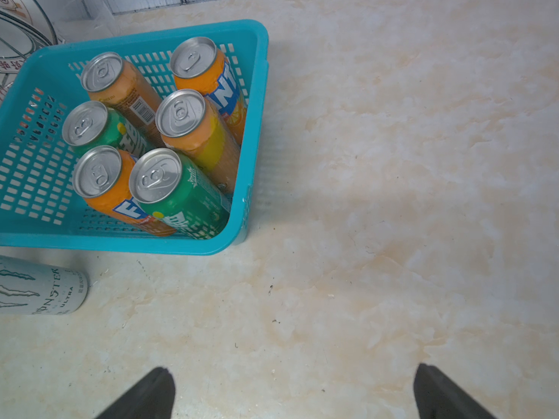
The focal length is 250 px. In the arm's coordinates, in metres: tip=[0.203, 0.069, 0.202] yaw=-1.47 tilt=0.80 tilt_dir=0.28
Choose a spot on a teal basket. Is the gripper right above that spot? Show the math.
Teal basket: at (94, 242)
Spot straight below the gripper: (328, 334)
Error right in the image ~ -0.212 m
Error up in the image ~ 0.079 m
Image right, in the arm's axes = (cos(yaw), sin(yaw)) = (cos(-1.47), sin(-1.47)) = (0.101, -0.995)
Image up, in the arm's axes = (-sin(yaw), cos(yaw)) = (0.995, 0.101)
Move = error right * image right + error up * image up = -0.212 * (0.101, -0.995) + 0.079 * (0.995, 0.101) = (0.057, 0.219) m
Target = tip + move = (0.203, 0.069) + (0.057, 0.219) = (0.260, 0.288) m
Length of the move = sqrt(0.057**2 + 0.219**2) = 0.226 m
Lined up (within 0.02 m)? 0.226 >= 0.02, so no
